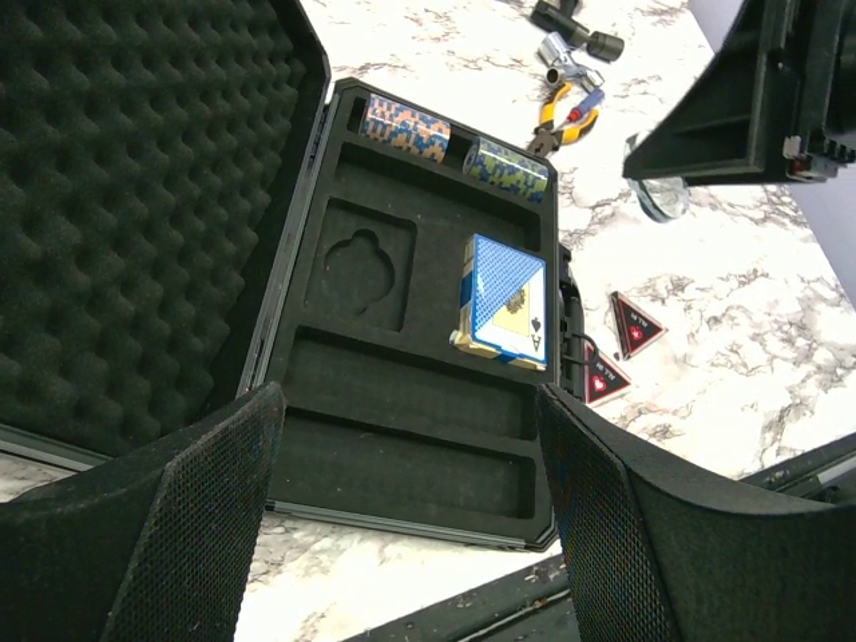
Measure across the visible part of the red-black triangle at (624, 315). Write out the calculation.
Actual size ≈ 6.2 cm
Opposite edges: (610, 295), (647, 347)
Size in the image = √((647 − 610)² + (347 − 295)²) = 64 px
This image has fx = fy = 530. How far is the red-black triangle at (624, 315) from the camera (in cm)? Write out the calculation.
Depth = focal length × actual size / size in the image = 530 × 6.2 / 64 = 51.3 cm
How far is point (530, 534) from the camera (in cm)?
33.2
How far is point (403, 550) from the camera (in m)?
0.349
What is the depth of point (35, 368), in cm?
20.7
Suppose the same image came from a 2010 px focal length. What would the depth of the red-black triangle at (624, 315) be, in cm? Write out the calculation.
Depth = focal length × actual size / size in the image = 2010 × 6.2 / 64 = 194.7 cm
